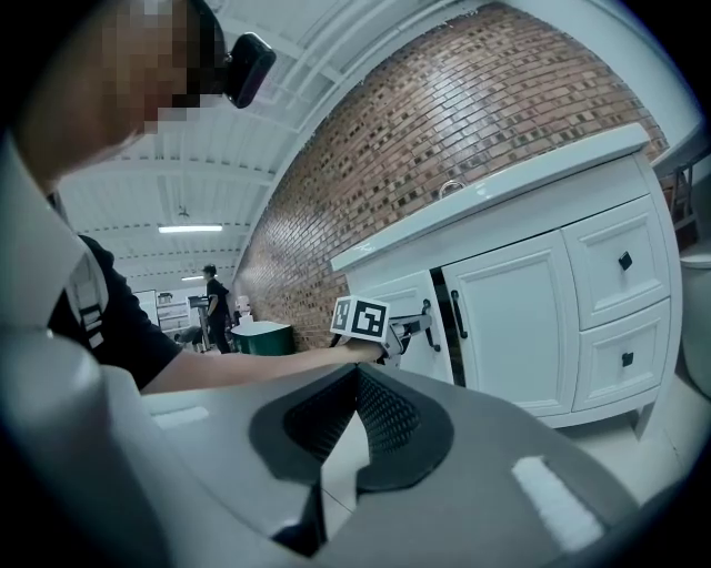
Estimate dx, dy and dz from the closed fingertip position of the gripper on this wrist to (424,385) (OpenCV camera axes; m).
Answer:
(0.043, 0.002, -0.029)

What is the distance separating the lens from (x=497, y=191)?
0.26 meters

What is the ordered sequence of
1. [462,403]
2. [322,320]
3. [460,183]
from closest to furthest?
[462,403], [460,183], [322,320]

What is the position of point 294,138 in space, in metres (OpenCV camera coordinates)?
(-0.812, -1.886, 1.724)

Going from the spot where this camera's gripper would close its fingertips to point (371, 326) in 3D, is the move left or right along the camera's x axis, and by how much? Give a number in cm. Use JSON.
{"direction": "right", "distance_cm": 3.0}

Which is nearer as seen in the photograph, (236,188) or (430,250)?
(430,250)

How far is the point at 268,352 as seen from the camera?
195.9 centimetres

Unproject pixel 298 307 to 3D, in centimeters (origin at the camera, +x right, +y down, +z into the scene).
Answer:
(-71.1, 31.5, 195.5)

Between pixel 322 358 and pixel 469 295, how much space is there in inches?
13.62

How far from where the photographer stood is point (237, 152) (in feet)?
5.51

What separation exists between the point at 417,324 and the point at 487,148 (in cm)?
90.5

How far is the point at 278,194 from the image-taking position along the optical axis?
2.12 m

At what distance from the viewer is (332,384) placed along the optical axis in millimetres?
83

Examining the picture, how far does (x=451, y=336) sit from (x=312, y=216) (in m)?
1.56

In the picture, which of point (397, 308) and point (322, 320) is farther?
point (322, 320)

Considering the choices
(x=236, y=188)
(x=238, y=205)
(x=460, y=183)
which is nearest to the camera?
(x=460, y=183)

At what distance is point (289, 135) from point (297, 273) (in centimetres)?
182.1

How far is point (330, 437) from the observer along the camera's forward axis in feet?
0.25

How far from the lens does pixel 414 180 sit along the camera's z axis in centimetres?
83.5

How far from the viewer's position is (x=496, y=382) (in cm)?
30.8

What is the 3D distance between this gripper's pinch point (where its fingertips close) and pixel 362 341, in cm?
16.4

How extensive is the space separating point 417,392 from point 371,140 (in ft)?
4.58

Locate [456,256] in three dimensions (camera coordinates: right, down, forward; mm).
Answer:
(236, -60, 365)

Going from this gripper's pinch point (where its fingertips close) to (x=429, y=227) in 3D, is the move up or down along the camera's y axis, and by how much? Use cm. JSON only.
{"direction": "up", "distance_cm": 18.4}

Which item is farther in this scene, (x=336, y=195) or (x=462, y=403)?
(x=336, y=195)

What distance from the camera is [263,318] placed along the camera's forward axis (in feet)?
10.49

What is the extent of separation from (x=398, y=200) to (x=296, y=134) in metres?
1.89
